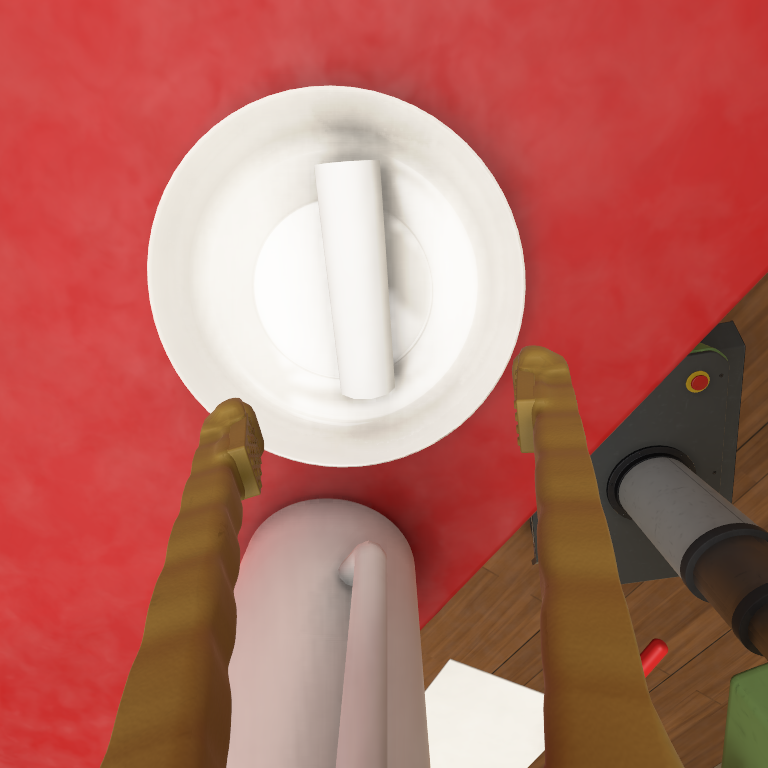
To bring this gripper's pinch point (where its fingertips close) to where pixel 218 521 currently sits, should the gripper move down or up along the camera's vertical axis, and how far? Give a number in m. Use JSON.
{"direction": "down", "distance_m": 0.025}

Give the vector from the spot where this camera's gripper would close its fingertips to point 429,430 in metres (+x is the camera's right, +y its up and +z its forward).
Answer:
(0.036, -0.030, 0.181)

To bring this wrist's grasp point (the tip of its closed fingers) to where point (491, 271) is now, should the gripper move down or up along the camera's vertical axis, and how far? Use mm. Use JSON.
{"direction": "up", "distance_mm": 88}

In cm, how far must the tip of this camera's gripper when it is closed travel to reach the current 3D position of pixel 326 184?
17.4

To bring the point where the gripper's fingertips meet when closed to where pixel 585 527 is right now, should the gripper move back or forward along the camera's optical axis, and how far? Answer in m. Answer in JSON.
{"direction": "back", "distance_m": 0.093}

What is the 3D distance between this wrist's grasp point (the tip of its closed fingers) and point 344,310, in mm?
152

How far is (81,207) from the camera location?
0.338 meters

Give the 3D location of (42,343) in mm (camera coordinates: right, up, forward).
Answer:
(-285, 34, 376)

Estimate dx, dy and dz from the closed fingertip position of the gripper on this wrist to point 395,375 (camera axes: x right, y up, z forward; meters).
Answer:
(0.010, 0.014, 0.199)

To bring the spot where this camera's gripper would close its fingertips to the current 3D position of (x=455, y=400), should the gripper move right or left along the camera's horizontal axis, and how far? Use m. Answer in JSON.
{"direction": "right", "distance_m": 0.056}

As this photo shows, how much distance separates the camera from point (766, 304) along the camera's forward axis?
43.98 inches

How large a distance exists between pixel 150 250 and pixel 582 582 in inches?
12.54

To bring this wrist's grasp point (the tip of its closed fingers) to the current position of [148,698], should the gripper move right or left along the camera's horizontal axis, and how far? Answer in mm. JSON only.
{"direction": "left", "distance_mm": 34}

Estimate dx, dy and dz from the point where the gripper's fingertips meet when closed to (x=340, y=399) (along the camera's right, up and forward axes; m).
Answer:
(-0.037, -0.006, 0.204)

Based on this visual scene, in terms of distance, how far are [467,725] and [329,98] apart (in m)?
0.652

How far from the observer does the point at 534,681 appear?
1595 millimetres

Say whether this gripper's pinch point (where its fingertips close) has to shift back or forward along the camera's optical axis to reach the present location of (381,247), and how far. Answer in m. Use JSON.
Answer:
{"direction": "forward", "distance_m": 0.131}

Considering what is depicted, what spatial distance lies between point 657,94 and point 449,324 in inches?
8.25

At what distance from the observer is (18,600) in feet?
1.562

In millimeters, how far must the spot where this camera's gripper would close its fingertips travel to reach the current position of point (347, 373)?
163
